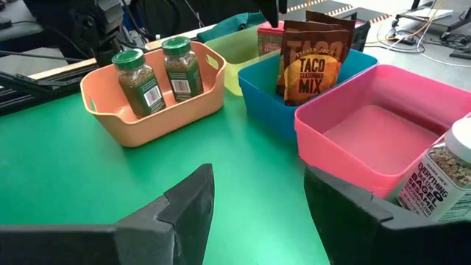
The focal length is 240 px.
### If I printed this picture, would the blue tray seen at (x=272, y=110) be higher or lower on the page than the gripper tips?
Higher

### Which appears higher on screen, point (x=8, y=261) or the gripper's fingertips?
The gripper's fingertips

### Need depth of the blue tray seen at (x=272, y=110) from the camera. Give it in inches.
12.8 inches

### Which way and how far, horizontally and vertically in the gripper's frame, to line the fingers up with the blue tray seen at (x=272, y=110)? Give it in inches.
Right 1.3 inches and down 1.2 inches

